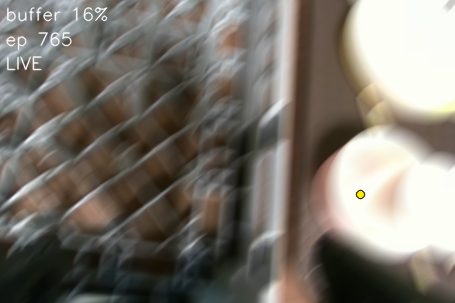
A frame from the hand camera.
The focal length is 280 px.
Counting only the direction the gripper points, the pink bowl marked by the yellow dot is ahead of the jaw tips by 12.7 cm.
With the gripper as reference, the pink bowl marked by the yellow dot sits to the right.
